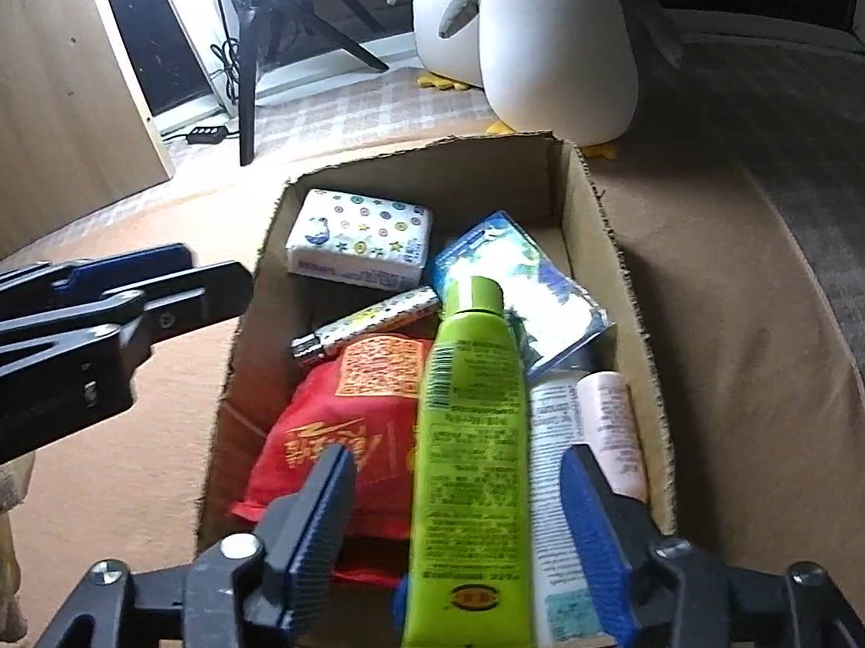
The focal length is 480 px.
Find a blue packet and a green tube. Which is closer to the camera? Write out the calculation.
Blue packet: pixel (553, 313), depth ~ 21.3 cm
Green tube: pixel (468, 606), depth ~ 14.6 cm
Comparison: 14.6 < 21.3
Answer: green tube
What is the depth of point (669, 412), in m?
0.218
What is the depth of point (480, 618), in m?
0.144
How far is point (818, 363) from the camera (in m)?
0.211
